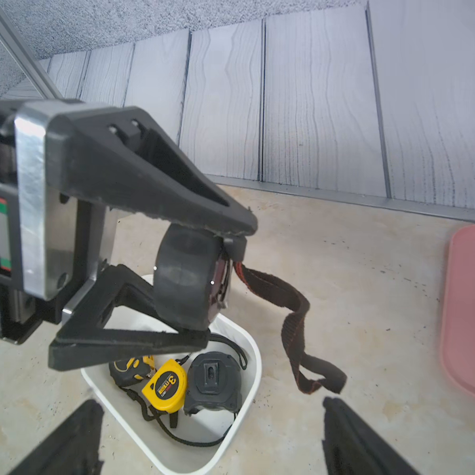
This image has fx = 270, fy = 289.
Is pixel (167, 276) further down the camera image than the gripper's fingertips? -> No.
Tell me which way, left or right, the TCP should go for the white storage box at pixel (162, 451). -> From what I can see, left.
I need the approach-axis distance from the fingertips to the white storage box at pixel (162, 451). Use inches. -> It's 4.4 inches.
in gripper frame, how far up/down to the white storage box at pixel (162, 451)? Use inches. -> Go 9.0 inches down.
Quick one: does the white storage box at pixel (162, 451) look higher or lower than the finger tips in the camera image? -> In the camera image, the white storage box at pixel (162, 451) appears lower than the finger tips.
